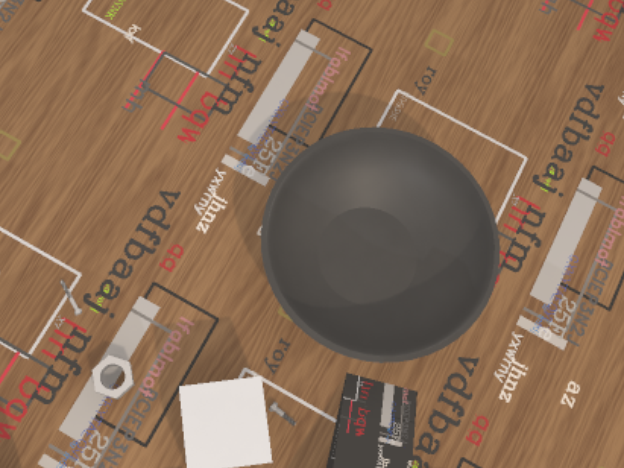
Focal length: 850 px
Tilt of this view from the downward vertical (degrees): 16°
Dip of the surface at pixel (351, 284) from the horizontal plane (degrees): 0°
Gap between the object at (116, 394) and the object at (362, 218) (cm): 11cm
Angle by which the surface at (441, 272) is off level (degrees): 31°
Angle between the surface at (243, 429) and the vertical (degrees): 90°
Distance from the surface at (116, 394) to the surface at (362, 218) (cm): 22cm
